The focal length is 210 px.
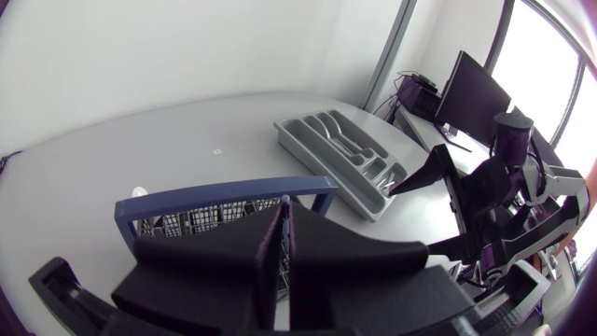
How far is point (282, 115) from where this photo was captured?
0.72 m

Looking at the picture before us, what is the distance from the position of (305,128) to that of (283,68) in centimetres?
36.9

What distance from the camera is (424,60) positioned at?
5.592 ft

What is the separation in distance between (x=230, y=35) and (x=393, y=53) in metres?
0.70

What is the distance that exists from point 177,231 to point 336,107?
0.82 metres

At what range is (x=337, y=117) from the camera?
0.73m

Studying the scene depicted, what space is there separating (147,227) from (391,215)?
1.697 feet

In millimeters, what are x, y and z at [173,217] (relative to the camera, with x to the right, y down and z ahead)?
(-140, 79, 220)

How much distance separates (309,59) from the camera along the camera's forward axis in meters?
0.88

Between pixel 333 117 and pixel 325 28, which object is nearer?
pixel 333 117

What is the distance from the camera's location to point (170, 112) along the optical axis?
574 millimetres

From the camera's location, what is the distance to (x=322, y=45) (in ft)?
2.85

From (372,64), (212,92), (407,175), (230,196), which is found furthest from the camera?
(372,64)

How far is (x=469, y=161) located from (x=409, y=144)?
60.0 centimetres

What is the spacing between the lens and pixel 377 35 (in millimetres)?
1058

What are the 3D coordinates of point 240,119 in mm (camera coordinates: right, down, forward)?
(-153, -99, 634)

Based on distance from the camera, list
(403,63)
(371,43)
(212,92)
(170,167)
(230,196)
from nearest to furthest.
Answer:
(230,196) < (170,167) < (212,92) < (371,43) < (403,63)

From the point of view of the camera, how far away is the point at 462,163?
2.921 feet

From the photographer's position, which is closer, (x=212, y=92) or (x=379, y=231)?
(x=379, y=231)

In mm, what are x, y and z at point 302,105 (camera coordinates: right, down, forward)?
(51, -184, 825)

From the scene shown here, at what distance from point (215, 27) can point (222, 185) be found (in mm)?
589

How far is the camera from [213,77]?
65.9cm

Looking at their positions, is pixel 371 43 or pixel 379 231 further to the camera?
pixel 371 43
